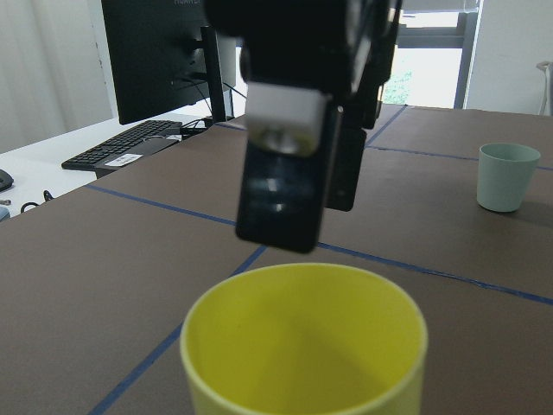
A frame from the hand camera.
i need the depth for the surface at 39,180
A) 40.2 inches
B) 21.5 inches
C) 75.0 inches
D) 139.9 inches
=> A
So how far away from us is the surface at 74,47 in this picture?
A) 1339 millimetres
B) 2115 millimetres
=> B
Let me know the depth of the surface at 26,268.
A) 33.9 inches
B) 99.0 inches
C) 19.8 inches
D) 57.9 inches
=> C
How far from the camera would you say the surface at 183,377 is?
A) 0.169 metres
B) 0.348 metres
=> B
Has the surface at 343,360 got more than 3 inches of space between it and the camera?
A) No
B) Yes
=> B
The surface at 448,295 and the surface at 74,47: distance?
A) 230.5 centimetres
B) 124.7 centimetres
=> A
